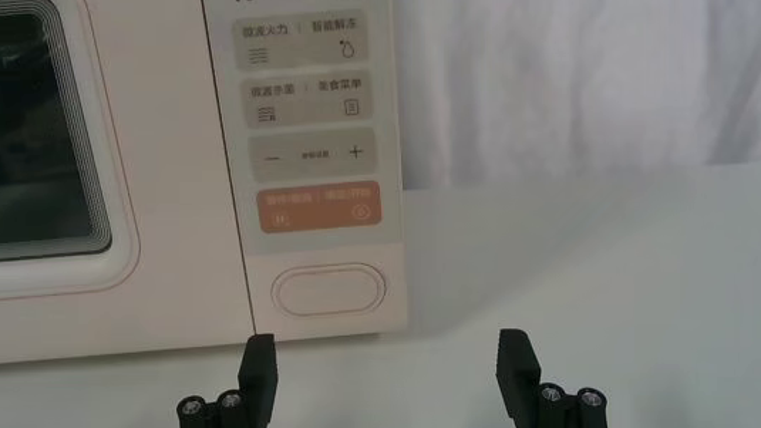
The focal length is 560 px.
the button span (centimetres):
5.7
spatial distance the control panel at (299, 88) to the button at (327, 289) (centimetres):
10.3
